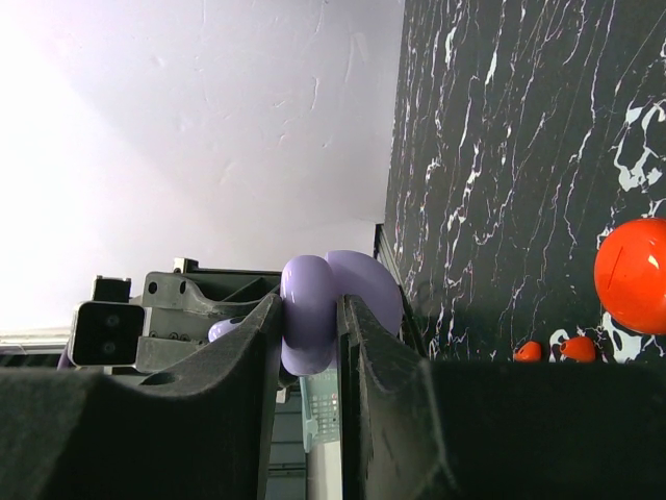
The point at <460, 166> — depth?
41.9 cm
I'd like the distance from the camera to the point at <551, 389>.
3.3 cm
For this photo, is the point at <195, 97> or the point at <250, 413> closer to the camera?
the point at <250, 413>
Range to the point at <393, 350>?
8.9 cm
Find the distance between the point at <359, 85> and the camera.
72.8 cm
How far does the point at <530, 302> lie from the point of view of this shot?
28.9 cm
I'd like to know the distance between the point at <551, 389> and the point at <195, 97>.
79.7 cm
